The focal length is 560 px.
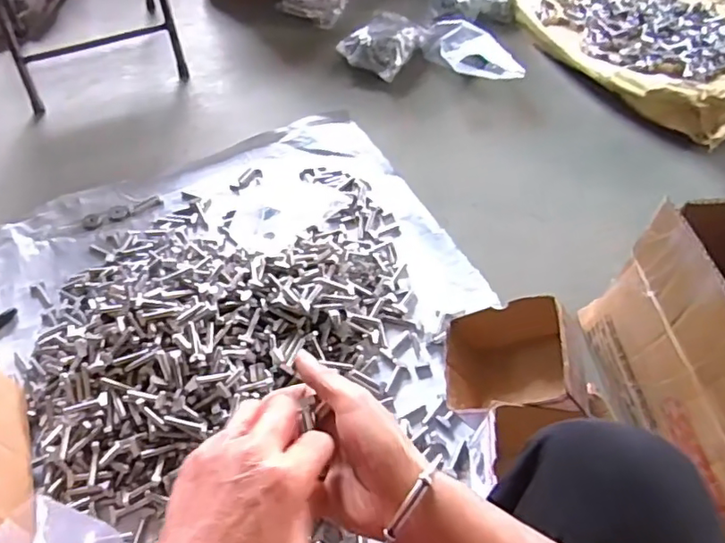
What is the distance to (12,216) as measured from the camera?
2.986 feet

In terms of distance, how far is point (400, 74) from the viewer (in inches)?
46.51

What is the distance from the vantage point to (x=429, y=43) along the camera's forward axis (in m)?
1.228

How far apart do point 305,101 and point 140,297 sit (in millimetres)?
593

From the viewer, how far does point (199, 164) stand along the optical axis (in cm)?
102.3

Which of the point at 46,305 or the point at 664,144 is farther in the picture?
the point at 664,144

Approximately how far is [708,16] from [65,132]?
141.4 centimetres

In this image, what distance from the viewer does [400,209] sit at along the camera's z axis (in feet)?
3.170

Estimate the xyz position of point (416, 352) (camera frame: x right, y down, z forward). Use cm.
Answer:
(7.3, 11.7, 81.0)

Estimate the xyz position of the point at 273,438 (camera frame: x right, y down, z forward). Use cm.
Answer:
(-5.0, 9.1, 29.9)

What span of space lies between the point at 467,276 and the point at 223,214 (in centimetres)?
41.9

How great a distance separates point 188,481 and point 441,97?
103.2 centimetres

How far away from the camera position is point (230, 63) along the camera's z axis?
47.68 inches

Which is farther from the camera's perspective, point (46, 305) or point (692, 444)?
point (46, 305)

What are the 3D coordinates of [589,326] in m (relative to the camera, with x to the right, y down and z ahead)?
(0.315, 0.078, 0.818)

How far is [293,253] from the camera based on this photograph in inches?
33.53

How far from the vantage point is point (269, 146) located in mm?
1054

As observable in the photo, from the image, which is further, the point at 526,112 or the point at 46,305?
the point at 526,112

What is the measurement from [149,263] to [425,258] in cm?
42.9

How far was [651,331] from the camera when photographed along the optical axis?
2.268ft

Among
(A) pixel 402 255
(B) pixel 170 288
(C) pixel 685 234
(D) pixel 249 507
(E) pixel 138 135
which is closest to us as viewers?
(D) pixel 249 507

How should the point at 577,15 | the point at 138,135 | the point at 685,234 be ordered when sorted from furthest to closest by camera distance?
the point at 577,15, the point at 138,135, the point at 685,234

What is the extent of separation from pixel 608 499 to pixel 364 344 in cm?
47.3
